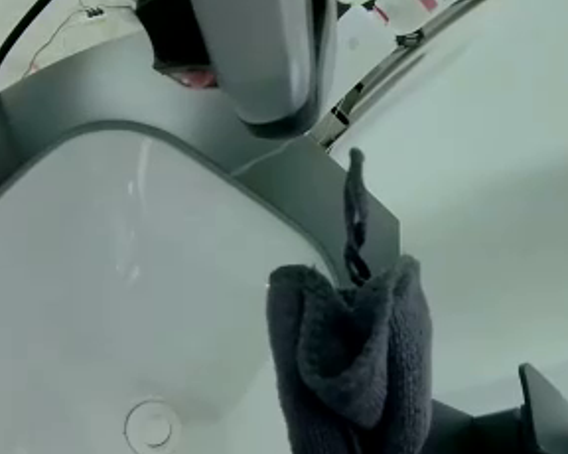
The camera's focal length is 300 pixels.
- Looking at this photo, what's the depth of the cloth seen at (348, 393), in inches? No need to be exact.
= 3
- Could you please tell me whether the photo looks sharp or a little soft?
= The photo looks a little soft, with fine details slightly blurred.
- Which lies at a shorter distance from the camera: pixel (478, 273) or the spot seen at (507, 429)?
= spot seen at (507, 429)
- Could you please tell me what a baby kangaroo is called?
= A baby kangaroo is called a joey.
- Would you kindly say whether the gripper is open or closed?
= The gripper's jaws can't be seen clearly enough to tell whether it is open or closed.
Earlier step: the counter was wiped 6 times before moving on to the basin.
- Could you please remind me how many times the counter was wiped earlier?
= The counter was wiped 6 times.
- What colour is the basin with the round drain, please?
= White
